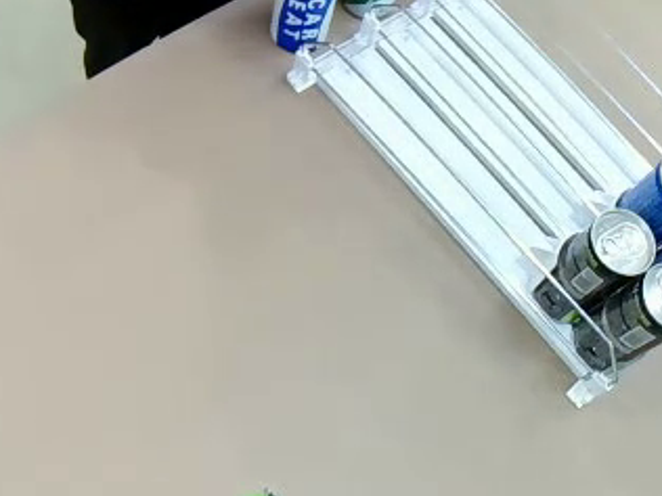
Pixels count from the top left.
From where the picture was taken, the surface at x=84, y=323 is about 55 centimetres away.
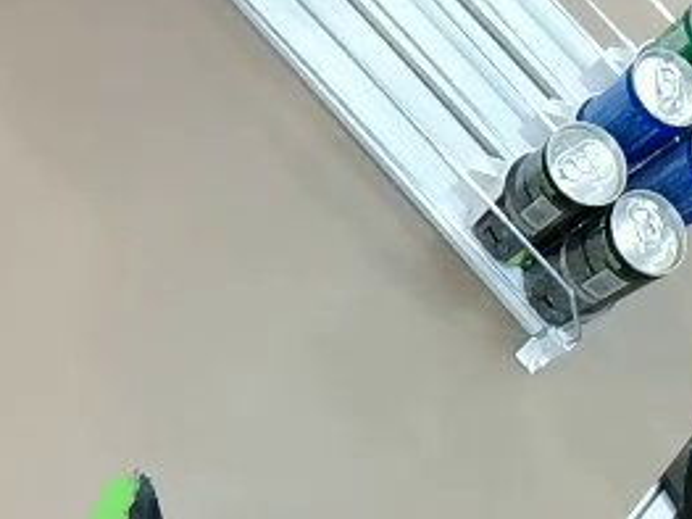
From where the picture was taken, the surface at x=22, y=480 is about 51 centimetres away.
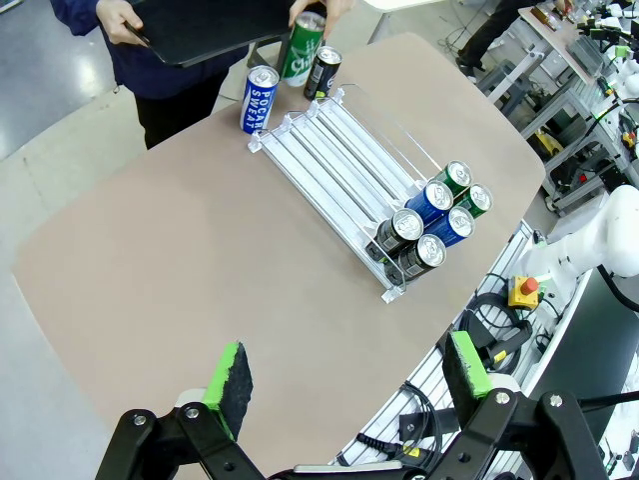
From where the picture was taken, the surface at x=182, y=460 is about 10 centimetres away.
